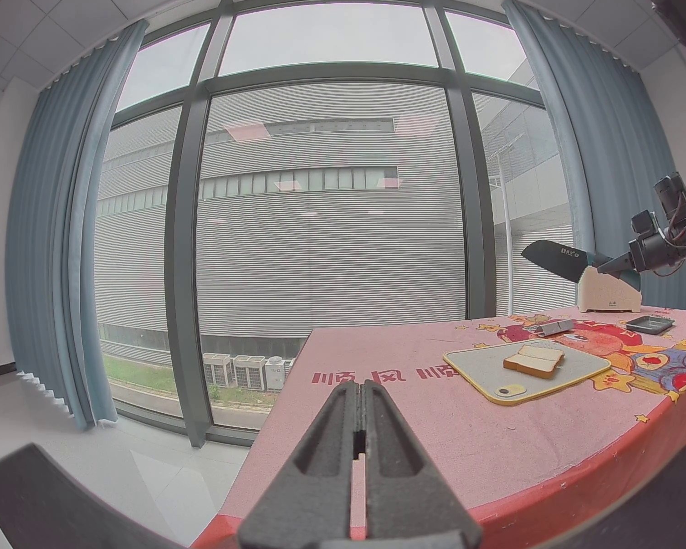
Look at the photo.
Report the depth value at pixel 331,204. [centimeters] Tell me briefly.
Pixel 331,204 appears at a camera distance of 113.5 centimeters.

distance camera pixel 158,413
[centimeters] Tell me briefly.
Seen from the camera, pixel 158,413 lies at a depth of 112.7 centimeters.

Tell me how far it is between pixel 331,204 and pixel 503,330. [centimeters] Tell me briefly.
As the crow flies, pixel 331,204 to pixel 503,330 is 90.6 centimeters.

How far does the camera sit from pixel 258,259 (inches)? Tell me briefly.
Along the camera's viewing axis, pixel 258,259 is 45.4 inches out.

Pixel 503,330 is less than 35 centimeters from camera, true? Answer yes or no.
no

